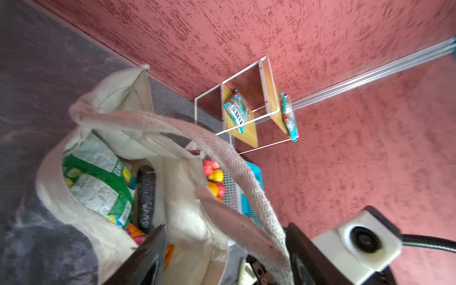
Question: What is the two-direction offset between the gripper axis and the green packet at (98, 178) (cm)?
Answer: 20.8 centimeters left, then 8.1 centimeters down

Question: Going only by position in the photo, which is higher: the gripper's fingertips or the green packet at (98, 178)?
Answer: the green packet at (98, 178)

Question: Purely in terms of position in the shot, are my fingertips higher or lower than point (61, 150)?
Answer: lower

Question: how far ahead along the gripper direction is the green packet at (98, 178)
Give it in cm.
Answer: 15.2 centimeters

